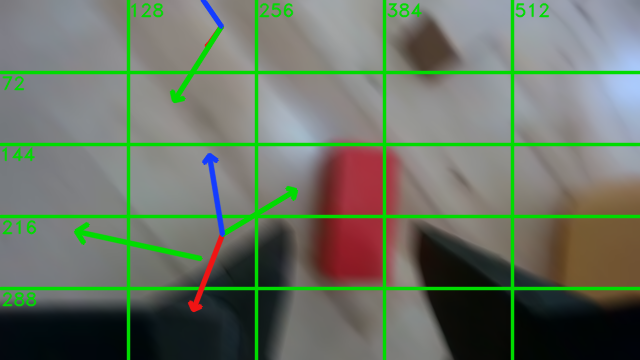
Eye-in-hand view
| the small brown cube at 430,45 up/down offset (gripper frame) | up 64 millimetres |
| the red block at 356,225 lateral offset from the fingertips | right 3 millimetres |
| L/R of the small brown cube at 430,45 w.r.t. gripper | right |
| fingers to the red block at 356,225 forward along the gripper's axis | 29 millimetres |
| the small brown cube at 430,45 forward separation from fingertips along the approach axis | 90 millimetres |
